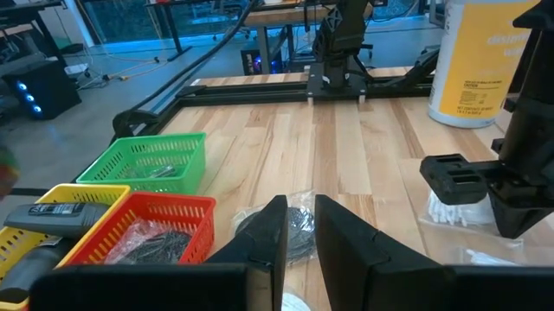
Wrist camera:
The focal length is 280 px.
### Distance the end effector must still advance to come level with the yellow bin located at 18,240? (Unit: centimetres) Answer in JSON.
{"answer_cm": 16.7}

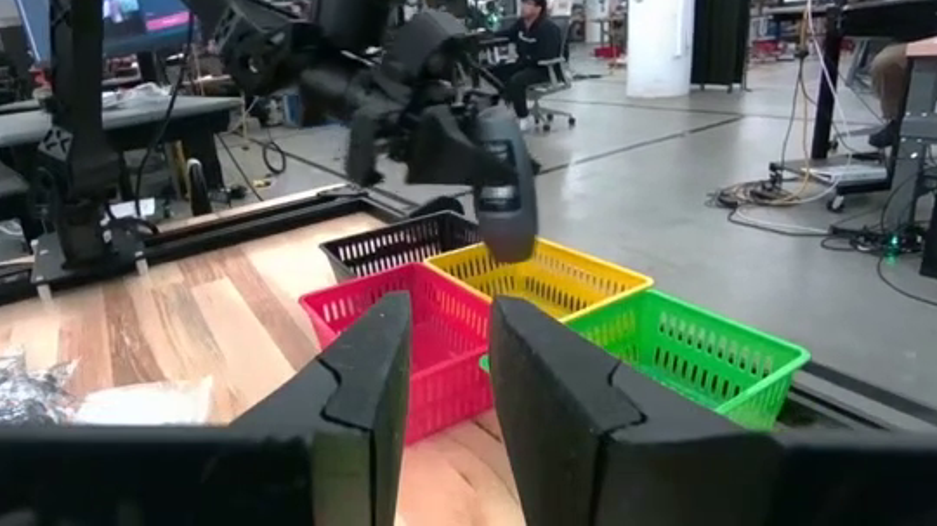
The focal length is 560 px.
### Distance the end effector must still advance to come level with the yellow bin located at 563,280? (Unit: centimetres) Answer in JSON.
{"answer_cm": 33.8}

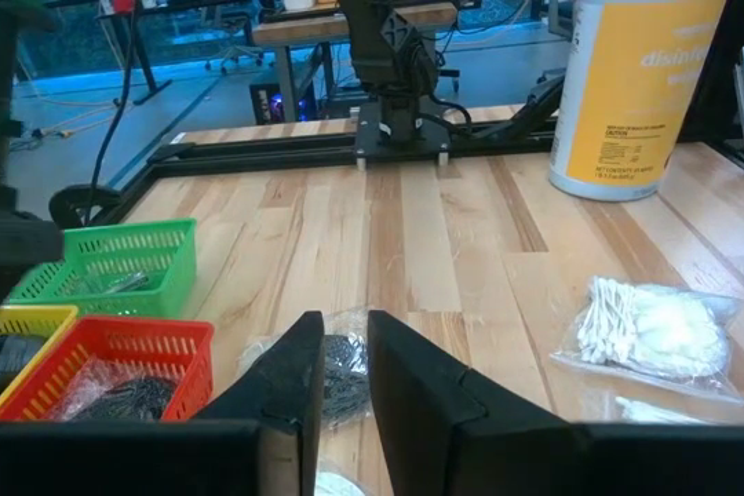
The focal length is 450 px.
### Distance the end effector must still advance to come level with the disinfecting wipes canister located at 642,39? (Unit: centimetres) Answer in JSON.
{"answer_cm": 31.1}

